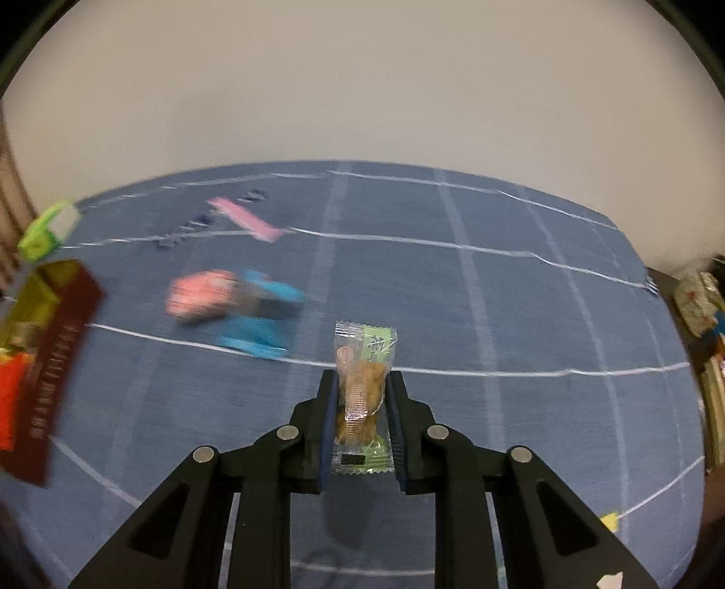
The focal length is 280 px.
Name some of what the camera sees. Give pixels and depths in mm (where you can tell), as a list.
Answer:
- blue checked tablecloth (521, 317): 199 mm
- clear snack packet (363, 385)

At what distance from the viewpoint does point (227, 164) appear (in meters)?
0.362

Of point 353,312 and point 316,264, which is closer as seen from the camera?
point 353,312

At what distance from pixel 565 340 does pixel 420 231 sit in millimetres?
167

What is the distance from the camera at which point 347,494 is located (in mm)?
126

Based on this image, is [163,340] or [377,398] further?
[163,340]

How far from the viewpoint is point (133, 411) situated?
0.142m

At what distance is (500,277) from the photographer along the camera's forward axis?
22.5 cm

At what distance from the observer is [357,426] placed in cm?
10.3

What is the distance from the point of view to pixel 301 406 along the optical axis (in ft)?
0.297

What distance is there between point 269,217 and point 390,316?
0.168m

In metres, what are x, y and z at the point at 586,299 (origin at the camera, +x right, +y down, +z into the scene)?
(0.228, -0.008, 0.214)

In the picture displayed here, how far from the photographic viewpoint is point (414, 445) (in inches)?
2.89

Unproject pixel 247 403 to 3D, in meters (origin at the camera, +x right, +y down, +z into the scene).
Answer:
(-0.070, 0.059, 0.156)

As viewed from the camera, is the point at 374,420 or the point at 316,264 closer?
the point at 374,420

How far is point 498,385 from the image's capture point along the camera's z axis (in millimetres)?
165

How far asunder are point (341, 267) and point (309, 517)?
181 mm

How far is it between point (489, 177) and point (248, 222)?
0.328m
